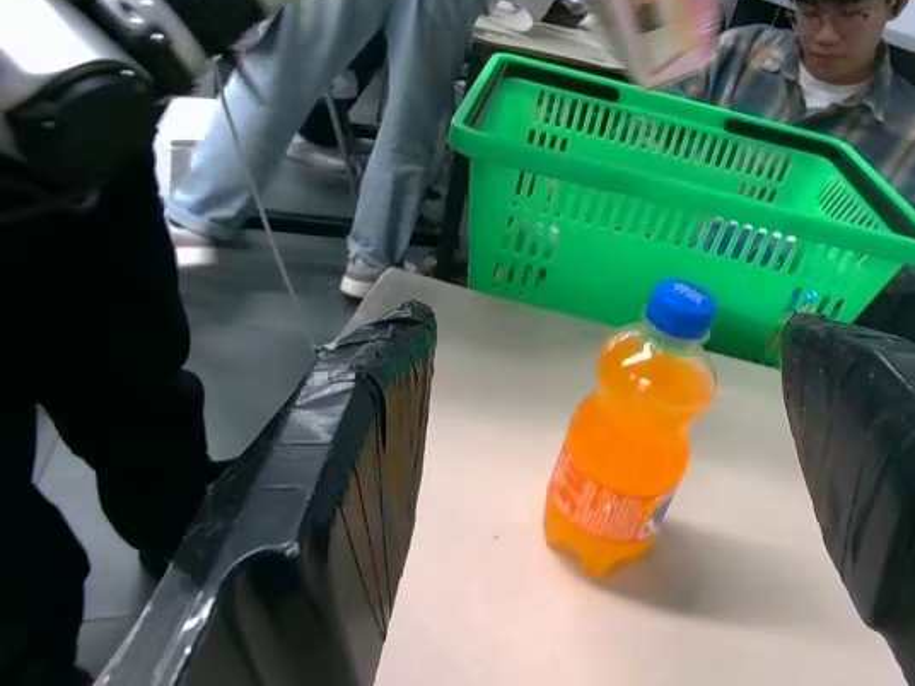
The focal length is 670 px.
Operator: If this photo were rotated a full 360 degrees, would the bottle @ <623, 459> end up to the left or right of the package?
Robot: right
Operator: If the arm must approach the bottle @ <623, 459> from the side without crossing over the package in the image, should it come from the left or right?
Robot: right
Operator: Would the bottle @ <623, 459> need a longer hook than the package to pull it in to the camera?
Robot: yes
